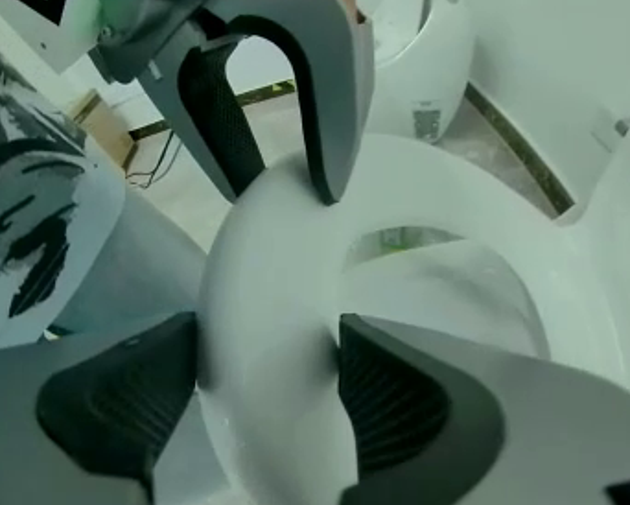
How much farther from the viewer is the spot at 463,126 than the spot at 153,76? (in cm) Return JSON.
=> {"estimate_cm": 95.2}
How much farther from the viewer is the spot at 511,85 than the spot at 212,50? (in cm) Return JSON.
=> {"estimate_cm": 70.7}
How much farther from the viewer is the spot at 122,157 than the spot at 194,32? (in cm) Return JSON.
=> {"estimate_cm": 132.6}
What is the distance between the camera and the spot at 360,24? (in cm) Return JSON.
=> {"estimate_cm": 7.9}
Any idea how far the spot at 463,126 is from the spot at 360,24? (in cm) Return JSON.
=> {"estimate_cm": 123.0}
